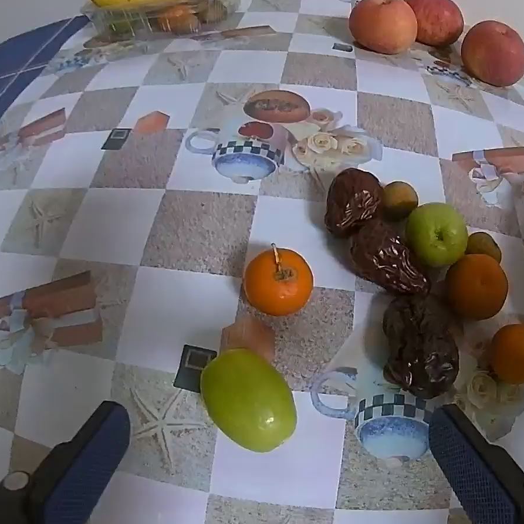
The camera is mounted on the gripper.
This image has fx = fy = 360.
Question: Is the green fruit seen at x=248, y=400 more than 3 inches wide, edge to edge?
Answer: No

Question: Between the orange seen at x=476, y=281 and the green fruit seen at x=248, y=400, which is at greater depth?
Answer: The orange

